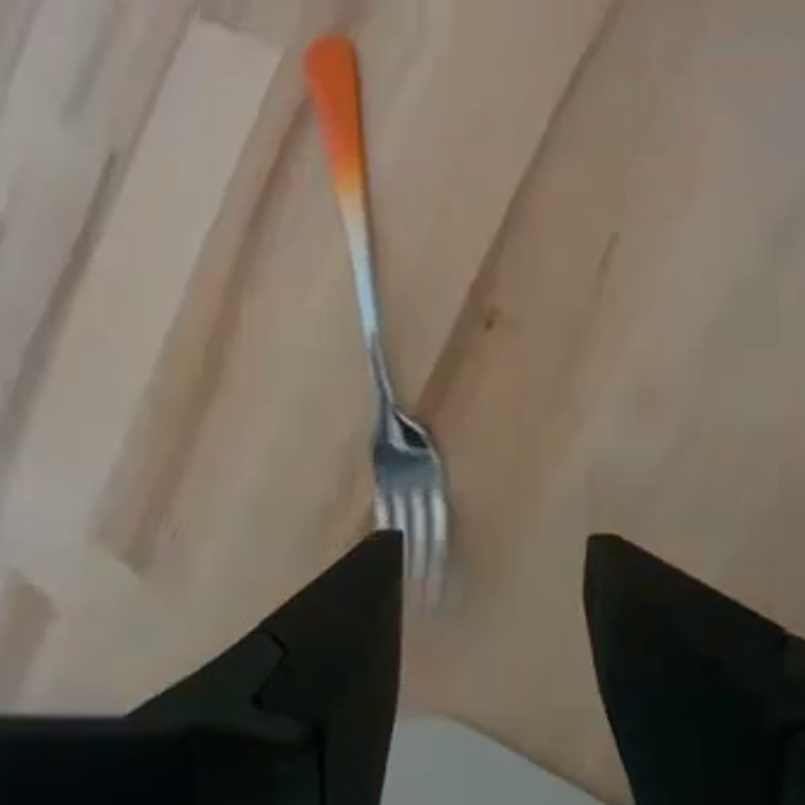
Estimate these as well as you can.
Prompt: You're trying to reach the orange-handled fork. Move left or right?
Response: Left

Prompt: Tool tip moves 5 cm along its heading. Still short of the orange-handled fork afterwards?
Response: Yes

